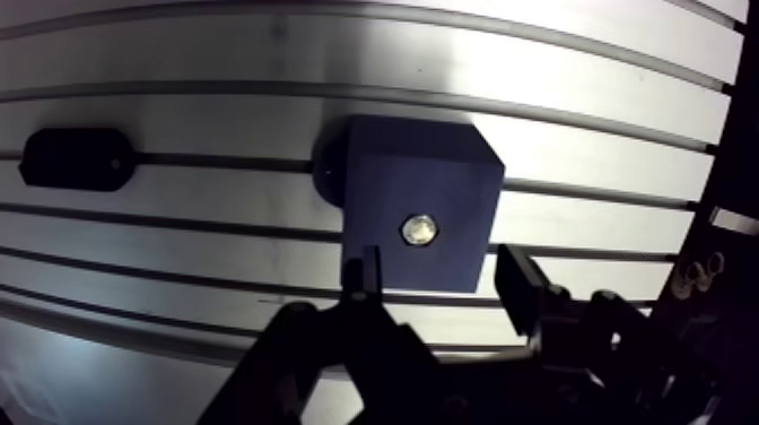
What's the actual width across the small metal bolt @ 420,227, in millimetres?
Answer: 18 mm.
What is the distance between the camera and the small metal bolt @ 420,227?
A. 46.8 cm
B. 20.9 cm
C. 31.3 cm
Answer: B
